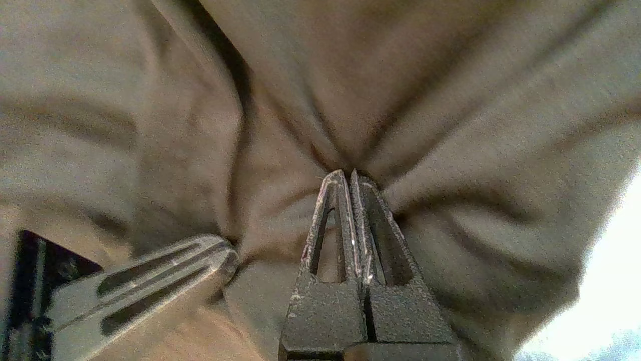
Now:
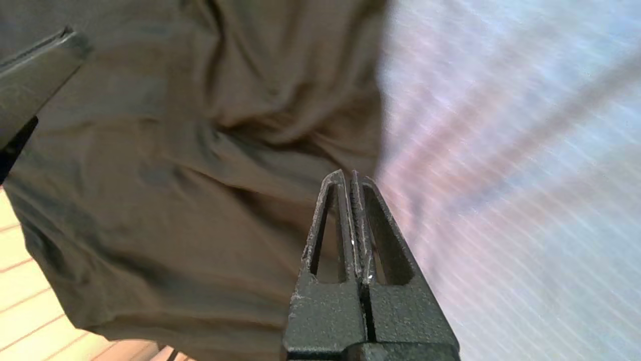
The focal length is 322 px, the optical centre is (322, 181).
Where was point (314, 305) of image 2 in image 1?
on the gripper
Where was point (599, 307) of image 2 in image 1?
out of view
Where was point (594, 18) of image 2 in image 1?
out of view
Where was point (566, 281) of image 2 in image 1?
out of view
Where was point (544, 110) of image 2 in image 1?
out of view
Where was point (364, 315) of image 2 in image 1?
on the gripper
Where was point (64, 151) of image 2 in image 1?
out of view
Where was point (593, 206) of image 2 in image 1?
out of view
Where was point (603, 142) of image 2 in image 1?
out of view
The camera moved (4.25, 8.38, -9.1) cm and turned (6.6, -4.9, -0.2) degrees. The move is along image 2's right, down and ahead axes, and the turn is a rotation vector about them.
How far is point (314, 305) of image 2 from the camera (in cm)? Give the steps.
Same point in image 1: it moves with the camera, so can't triangulate
Depth ≈ 7.6 cm
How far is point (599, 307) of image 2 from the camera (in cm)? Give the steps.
Same point in image 1: out of view, so can't triangulate
Depth ≈ 14.9 cm
